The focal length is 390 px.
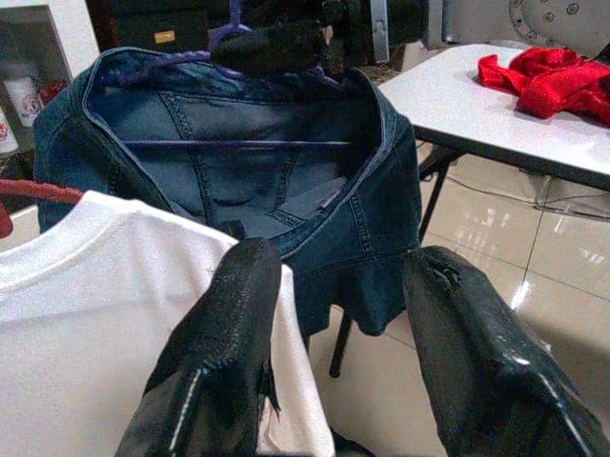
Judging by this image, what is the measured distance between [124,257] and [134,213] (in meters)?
0.028

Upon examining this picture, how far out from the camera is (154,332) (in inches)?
9.23

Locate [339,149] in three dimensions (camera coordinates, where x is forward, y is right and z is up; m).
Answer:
(0.370, 0.031, 0.075)

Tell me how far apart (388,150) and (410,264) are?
24.7 cm

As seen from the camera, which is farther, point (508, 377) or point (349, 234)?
point (349, 234)

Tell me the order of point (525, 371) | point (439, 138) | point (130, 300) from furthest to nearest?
point (439, 138) → point (130, 300) → point (525, 371)

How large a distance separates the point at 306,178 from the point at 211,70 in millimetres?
126

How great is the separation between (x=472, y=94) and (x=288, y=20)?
46.9 cm

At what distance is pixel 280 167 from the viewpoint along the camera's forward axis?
0.364 m

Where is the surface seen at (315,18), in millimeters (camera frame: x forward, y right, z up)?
(224, 5, 123)

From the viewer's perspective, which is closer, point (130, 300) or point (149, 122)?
point (130, 300)

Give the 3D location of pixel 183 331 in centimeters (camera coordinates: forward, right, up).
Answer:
(6.7, -2.1, -1.8)

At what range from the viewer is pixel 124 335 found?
23.2 cm

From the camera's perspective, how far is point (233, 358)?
0.200 ft

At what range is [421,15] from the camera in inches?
8.77

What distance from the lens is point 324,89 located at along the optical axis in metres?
0.351

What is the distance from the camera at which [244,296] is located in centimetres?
7.2

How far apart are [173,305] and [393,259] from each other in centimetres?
22.1

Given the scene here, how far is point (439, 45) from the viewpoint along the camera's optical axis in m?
0.233

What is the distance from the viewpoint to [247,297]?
0.236 ft

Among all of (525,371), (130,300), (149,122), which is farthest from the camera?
(149,122)

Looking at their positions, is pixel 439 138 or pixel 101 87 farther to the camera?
pixel 439 138

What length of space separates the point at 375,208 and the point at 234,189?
127 millimetres
